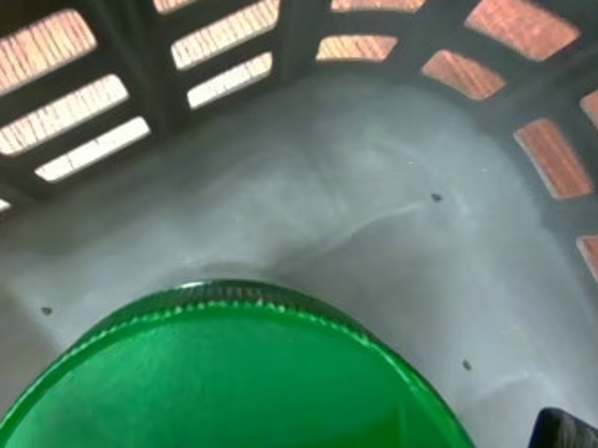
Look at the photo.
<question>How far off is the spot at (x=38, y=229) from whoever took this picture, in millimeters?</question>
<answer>144</answer>
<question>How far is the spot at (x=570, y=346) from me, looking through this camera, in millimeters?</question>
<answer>156</answer>
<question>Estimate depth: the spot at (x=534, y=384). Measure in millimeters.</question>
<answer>159</answer>
